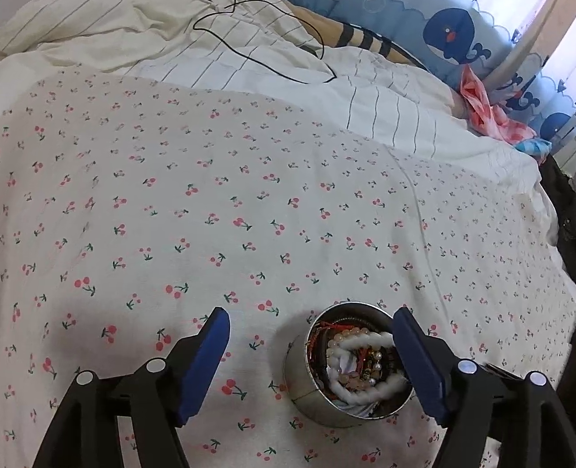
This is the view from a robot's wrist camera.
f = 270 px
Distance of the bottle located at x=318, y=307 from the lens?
Not visible.
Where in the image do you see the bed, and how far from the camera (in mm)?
x=223, y=218, 253 mm
